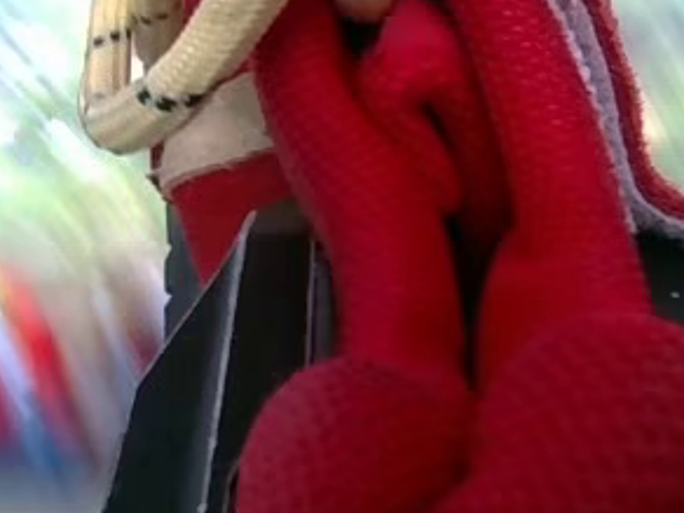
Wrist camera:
camera-to-point [472, 352] distance (centimeters): 6.6
distance camera to point [151, 132] (centimeters): 7.9
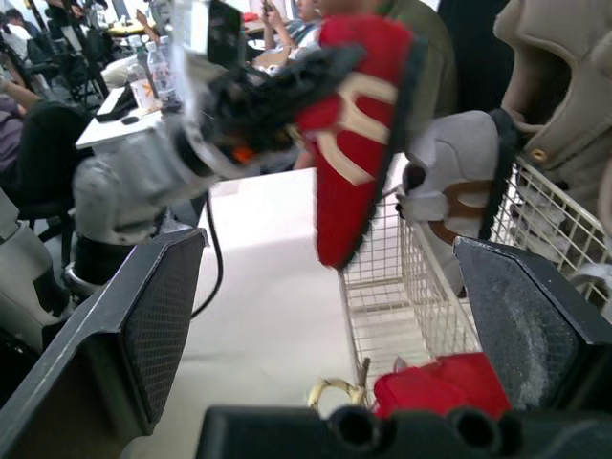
camera-to-point [413, 95] distance (centimeters): 18.1
distance camera to point [572, 229] (centimeters): 22.4
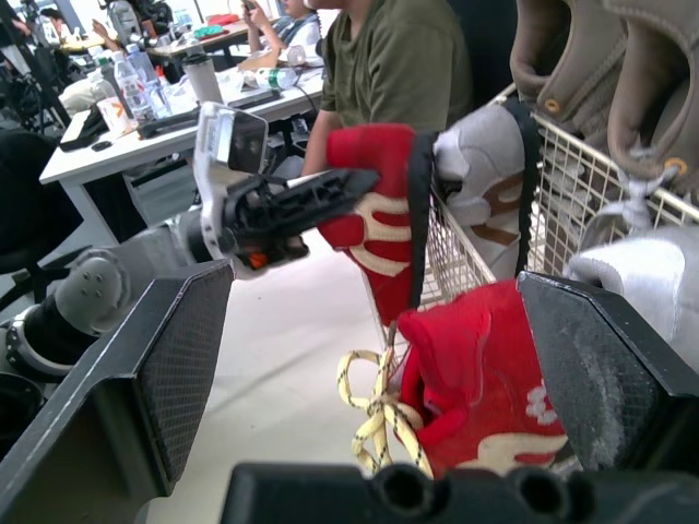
camera-to-point [386, 176] distance (centimeters): 25.8
distance camera to point [412, 185] (centimeters): 25.4
